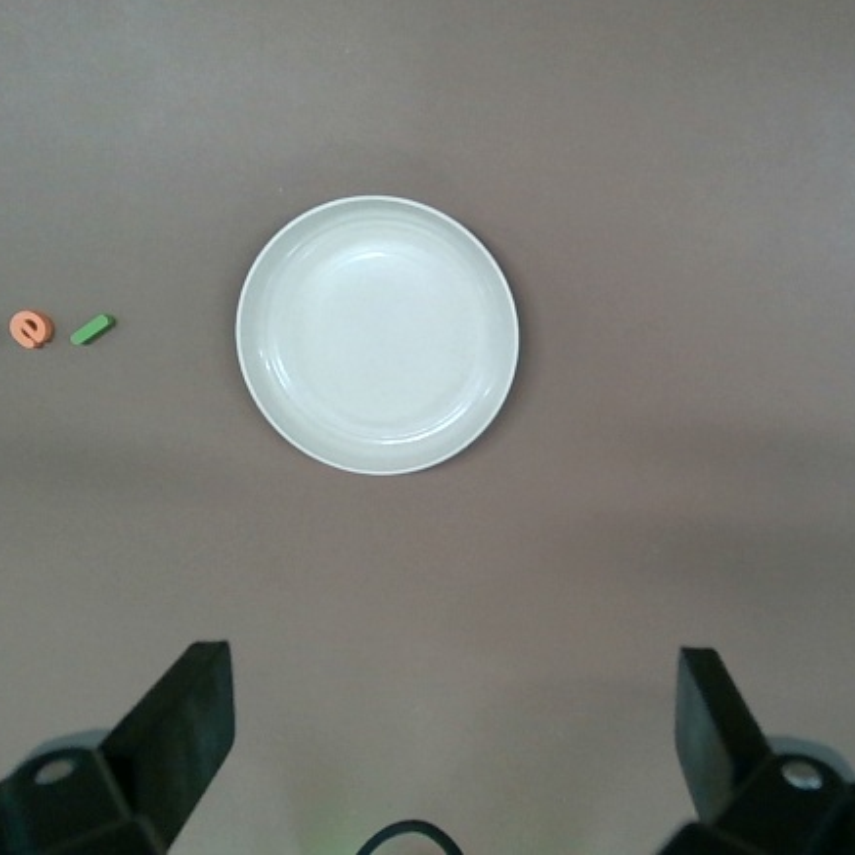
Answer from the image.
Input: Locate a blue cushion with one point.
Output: blue cushion not found
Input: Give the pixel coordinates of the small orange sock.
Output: not in frame
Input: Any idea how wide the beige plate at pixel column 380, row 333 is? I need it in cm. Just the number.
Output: 20.1
